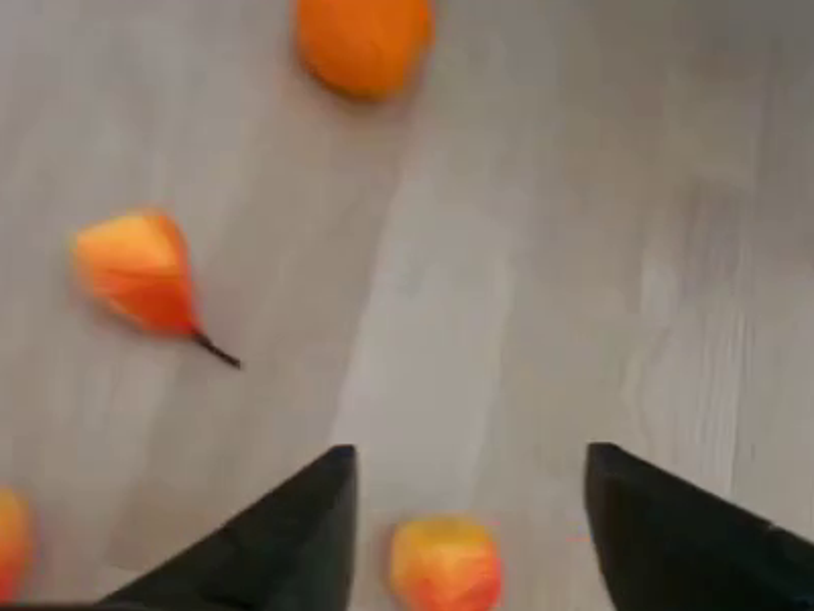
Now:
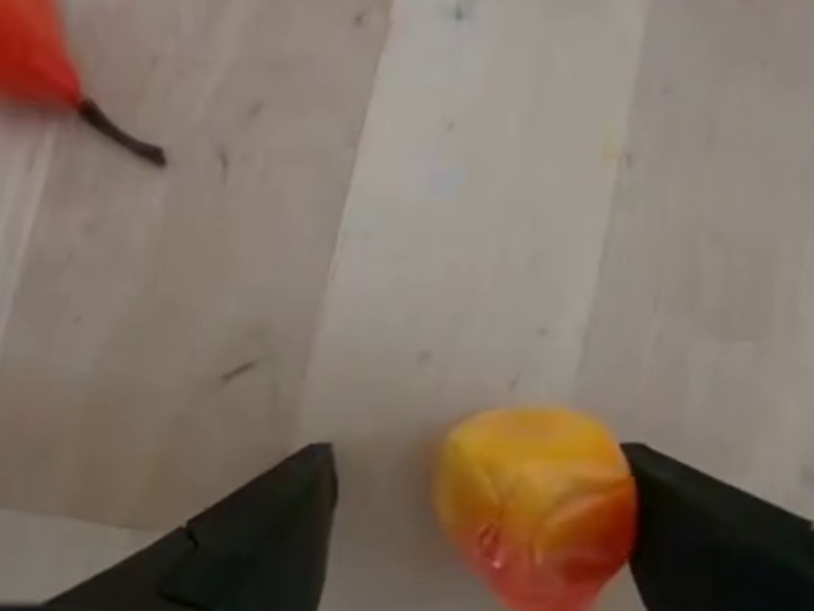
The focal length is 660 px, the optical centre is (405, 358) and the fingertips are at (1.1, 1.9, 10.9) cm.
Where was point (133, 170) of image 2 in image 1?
[222, 370]
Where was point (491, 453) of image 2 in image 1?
[426, 538]
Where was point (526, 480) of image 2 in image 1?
[444, 555]
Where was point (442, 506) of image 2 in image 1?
[398, 569]
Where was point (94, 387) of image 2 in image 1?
[191, 497]
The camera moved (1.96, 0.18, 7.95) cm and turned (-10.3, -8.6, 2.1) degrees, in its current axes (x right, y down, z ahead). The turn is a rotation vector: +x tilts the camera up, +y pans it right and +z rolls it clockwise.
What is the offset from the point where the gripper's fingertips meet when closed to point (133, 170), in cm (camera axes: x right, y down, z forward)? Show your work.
Same point in image 1: (222, 370)
Lens distortion: small
Corrected for the turn = (222, 370) rotated by (10.3, 8.6, -2.1) degrees = (322, 256)
Parallax in x = 322 − 133 = 189 px
Pixels from centre = 322 − 405 = -83 px
Depth = (focal length × move right − pixels from centre × move ahead) / parallax = (660 × 1.96 − (-83) × 7.95) / 189 = (1293.6 − (-659.85)) / 189 = 1953.45 / 189 = 10.3 cm
Right of the camera = (x − centre x) × depth / focal length = (133 − 405) × 10.3 / 660 = -4.2 cm
Down from the camera = (y − centre y) × depth / focal length = (170 − 358) × 10.3 / 660 = -2.9 cm
Offset = (right, down, depth) − fingertips = (-4.2, -2.9, 10.3) − (1.1, 1.9, 10.9) = (-5.3, -4.8, -0.6) cm
Between the fingers? no
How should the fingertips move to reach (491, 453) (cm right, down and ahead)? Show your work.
Same point in image 1: (426, 538)
Lens distortion: small
Corrected for the turn = (426, 538) rotated by (10.3, 8.6, -2.1) degrees = (529, 414)
Parallax in y = 414 − 453 = -39 px
Pixels from centre = 414 − 358 = 56 px
Depth = (focal length × move down − pixels from centre × move ahead) / parallax = (660 × 0.18 − 56 × 7.95) / (-39) = (118.8 − 445.2) / (-39) = -326.4 / (-39) = 8.4 cm
Right of the camera = (x − centre x) × depth / focal length = (491 − 405) × 8.4 / 660 = 1.1 cm
Down from the camera = (y − centre y) × depth / focal length = (453 − 358) × 8.4 / 660 = 1.2 cm
Offset = (right, down, depth) − fingertips = (1.1, 1.2, 8.4) − (1.1, 1.9, 10.9) = (0.0, -0.7, -2.5) cm
Between the fingers? maybe
